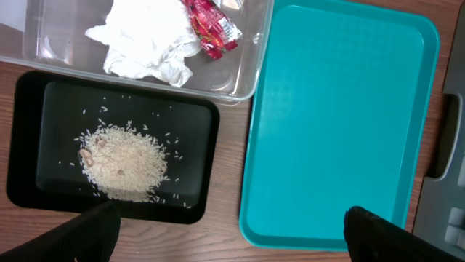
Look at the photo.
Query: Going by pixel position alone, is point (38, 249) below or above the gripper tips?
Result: below
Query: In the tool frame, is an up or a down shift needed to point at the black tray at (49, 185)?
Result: down
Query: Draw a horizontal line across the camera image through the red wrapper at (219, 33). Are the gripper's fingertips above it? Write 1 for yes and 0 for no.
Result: 0
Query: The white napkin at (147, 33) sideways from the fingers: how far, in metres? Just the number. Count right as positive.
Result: -0.121
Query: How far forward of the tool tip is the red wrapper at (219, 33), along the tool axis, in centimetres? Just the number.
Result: 29.7
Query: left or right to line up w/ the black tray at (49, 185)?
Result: left
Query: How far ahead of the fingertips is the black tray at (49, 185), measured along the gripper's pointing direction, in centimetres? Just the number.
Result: 21.5
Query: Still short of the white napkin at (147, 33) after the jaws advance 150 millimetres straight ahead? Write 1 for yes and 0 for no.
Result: 1
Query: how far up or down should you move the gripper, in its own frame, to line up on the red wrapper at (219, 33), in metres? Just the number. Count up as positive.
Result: 0.050
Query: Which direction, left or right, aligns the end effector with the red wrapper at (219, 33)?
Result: left
